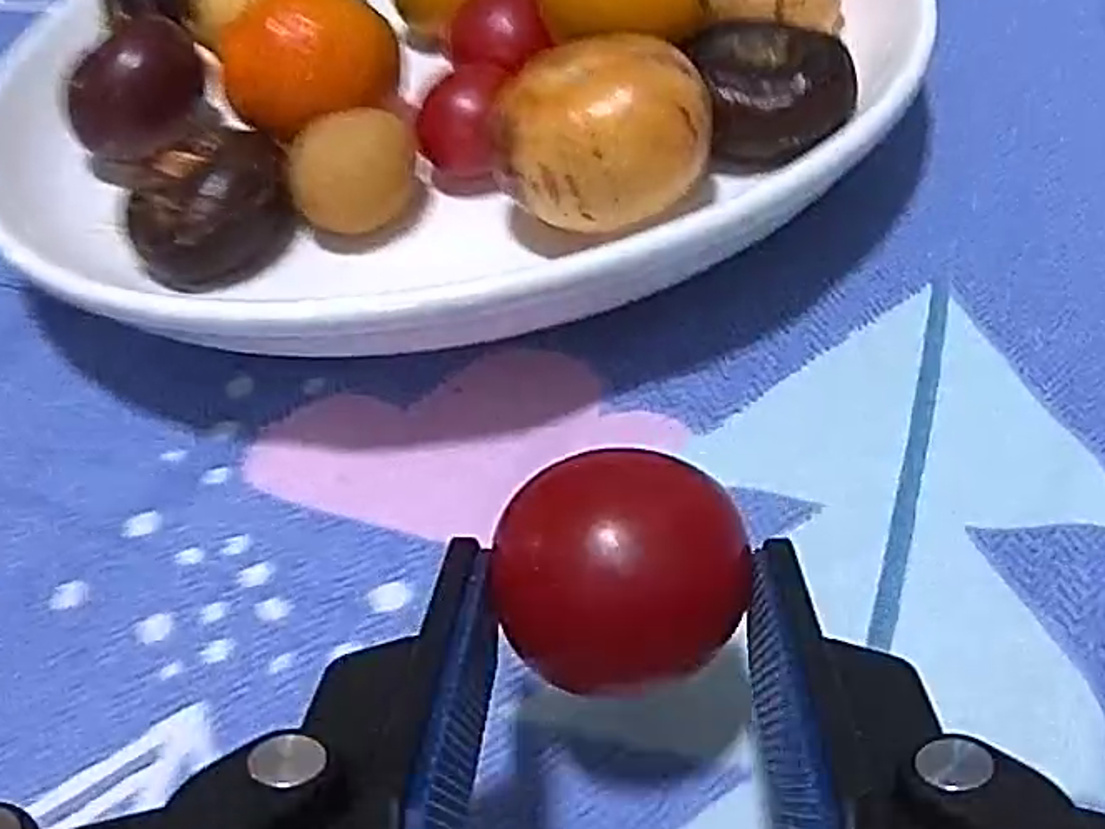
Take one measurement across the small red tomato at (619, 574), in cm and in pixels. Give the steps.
Actual size ≈ 2.7 cm
Opposite edges: (595, 453), (641, 685)
Size in pixels = √((641 - 595)² + (685 - 453)²) = 237 px
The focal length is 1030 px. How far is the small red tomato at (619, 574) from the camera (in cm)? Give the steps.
Depth = focal length × actual size / size in pixels = 1030 × 2.7 / 237 = 11.7 cm
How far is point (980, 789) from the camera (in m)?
0.073
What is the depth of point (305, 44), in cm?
22.0
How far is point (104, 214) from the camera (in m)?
0.238
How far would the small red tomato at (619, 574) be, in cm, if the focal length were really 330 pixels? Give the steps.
Depth = focal length × actual size / size in pixels = 330 × 2.7 / 237 = 3.8 cm
